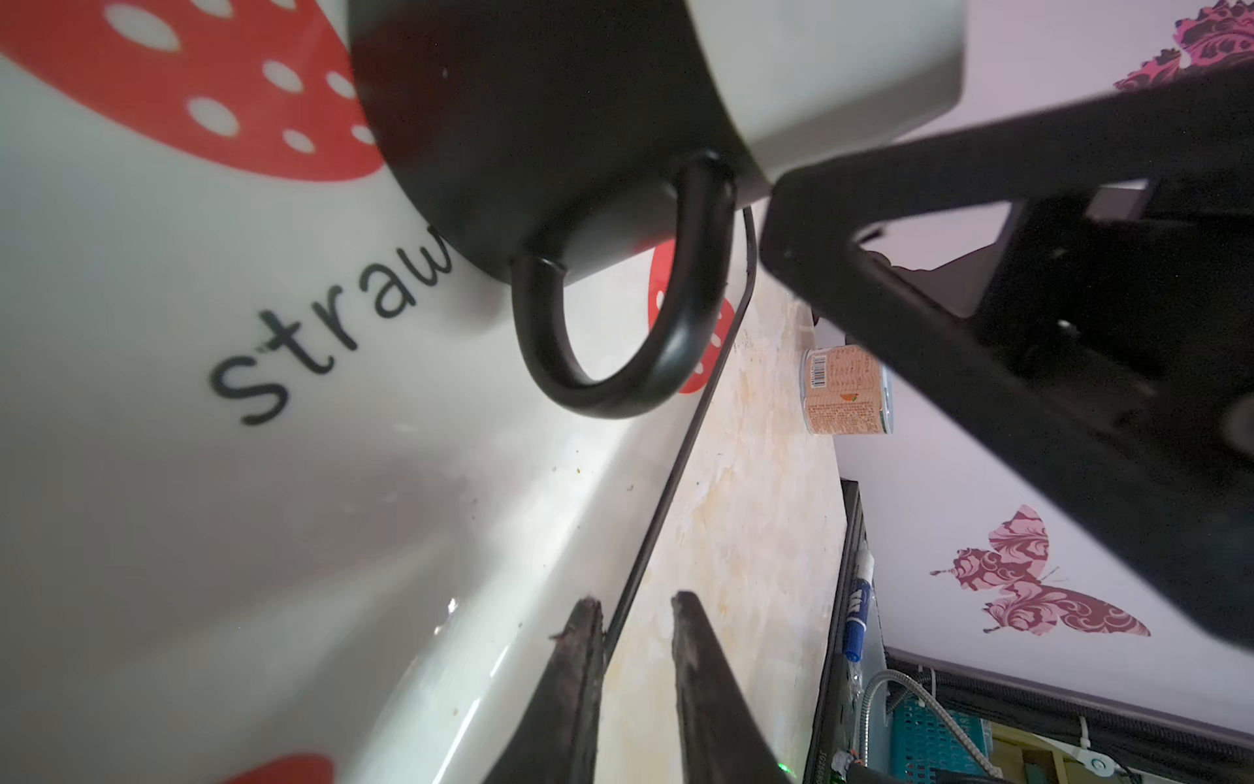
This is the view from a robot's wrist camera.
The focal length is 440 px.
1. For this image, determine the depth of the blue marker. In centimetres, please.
44.9 cm
